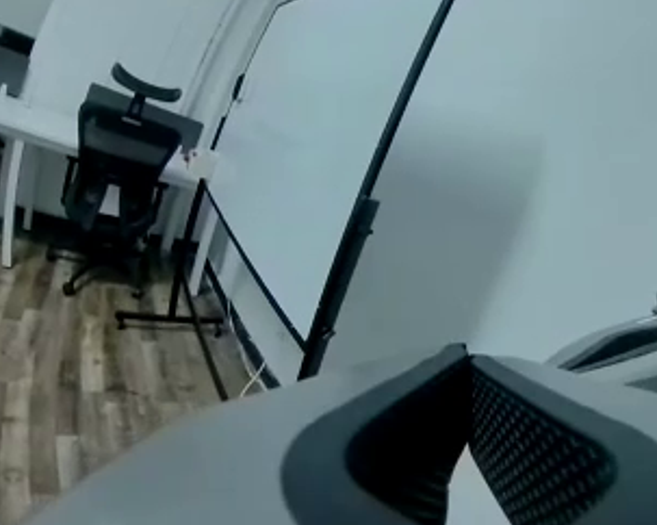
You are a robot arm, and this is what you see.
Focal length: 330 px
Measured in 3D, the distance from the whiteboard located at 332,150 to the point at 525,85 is 60.6cm.
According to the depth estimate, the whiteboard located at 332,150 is 68.6cm from the camera.
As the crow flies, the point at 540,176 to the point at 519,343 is 45.0cm.
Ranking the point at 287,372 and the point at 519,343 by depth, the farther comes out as the point at 287,372.
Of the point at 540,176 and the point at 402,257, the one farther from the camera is the point at 402,257.
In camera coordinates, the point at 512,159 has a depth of 76.3cm.
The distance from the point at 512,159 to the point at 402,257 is 49.1cm.
